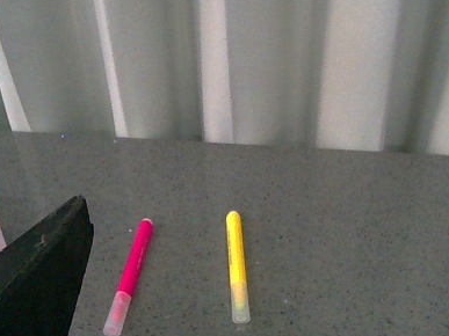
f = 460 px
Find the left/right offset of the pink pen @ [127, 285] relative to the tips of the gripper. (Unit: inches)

Looks like 4 inches left.

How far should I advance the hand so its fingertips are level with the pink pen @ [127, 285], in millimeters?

211 millimeters forward.

